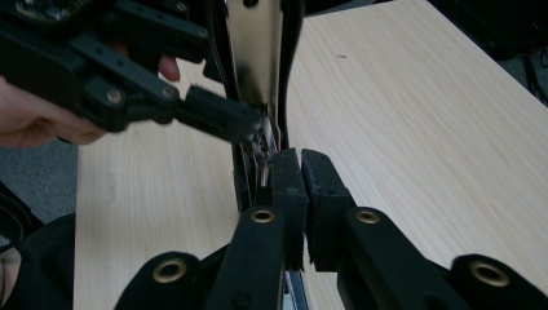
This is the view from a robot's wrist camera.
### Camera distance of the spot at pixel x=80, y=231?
The distance between the camera and the spot at pixel x=80, y=231 comes out to 286 millimeters.

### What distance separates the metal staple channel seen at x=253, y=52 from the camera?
The metal staple channel seen at x=253, y=52 appears at a camera distance of 120 millimeters.

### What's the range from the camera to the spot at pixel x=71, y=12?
The distance between the camera and the spot at pixel x=71, y=12 comes out to 118 millimeters.

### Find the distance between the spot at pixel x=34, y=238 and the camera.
In this image, the depth of the spot at pixel x=34, y=238 is roughly 313 millimeters.

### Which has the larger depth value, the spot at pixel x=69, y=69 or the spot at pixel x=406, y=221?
Checking the spot at pixel x=69, y=69 against the spot at pixel x=406, y=221, the farther from the camera turns out to be the spot at pixel x=406, y=221.

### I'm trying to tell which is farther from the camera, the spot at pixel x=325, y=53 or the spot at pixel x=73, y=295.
Out of the spot at pixel x=325, y=53 and the spot at pixel x=73, y=295, the one further from the camera is the spot at pixel x=325, y=53.

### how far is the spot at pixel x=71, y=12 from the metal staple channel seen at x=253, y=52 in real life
Going straight from the metal staple channel seen at x=253, y=52 to the spot at pixel x=71, y=12 covers 79 millimeters.

